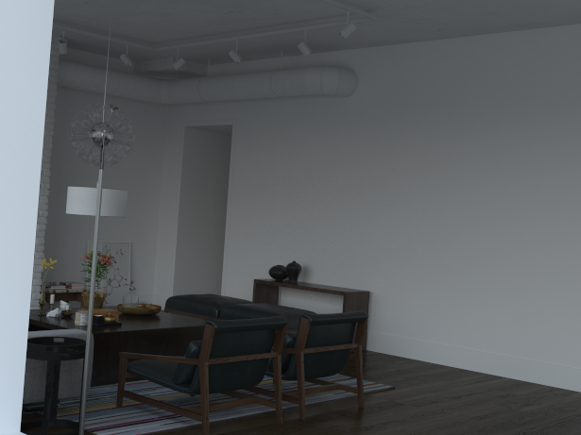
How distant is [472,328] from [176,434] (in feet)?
12.2

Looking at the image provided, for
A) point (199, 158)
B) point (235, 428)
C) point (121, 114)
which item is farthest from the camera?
point (199, 158)

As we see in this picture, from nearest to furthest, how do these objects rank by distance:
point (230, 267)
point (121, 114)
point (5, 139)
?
point (5, 139) < point (121, 114) < point (230, 267)

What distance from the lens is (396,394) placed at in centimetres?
663

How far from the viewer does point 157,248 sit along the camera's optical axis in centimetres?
1138

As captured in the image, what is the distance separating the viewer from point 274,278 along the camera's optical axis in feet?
31.0

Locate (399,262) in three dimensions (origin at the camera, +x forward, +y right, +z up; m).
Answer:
(8.57, 1.11, -0.46)

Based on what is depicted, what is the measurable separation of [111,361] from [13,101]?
12.9 ft

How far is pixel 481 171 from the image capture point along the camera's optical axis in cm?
793

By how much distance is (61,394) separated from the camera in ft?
17.4

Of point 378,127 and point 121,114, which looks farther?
point 378,127

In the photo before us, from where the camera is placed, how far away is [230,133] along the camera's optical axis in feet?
37.6

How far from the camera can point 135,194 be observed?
36.4ft

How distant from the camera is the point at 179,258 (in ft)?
36.6

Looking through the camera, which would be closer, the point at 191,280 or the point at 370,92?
the point at 370,92

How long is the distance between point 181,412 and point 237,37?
4587 millimetres

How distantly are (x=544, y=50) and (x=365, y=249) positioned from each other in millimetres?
2779

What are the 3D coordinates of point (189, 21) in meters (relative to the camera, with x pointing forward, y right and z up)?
(8.32, -1.01, 1.96)

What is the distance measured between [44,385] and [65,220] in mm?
5406

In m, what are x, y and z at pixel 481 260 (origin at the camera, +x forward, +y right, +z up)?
(7.89, 1.81, -0.41)

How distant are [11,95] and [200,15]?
5519mm

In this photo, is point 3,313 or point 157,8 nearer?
point 3,313

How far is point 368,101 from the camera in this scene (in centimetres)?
893
